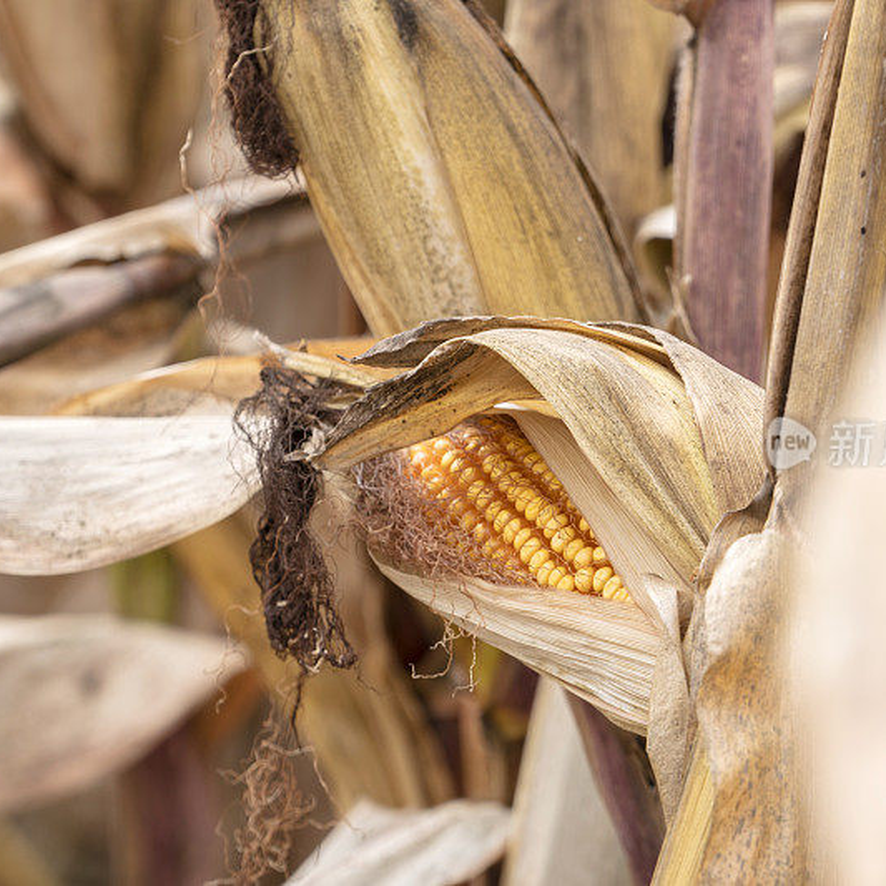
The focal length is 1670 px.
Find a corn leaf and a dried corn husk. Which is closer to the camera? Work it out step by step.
Corn leaf: at (63, 486), depth ≈ 47.5 cm
Dried corn husk: at (612, 471), depth ≈ 35.3 cm
Comparison: 35.3 < 47.5
Closer to the camera: dried corn husk
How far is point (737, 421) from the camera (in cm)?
35.6
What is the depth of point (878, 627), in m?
0.242
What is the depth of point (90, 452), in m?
0.479
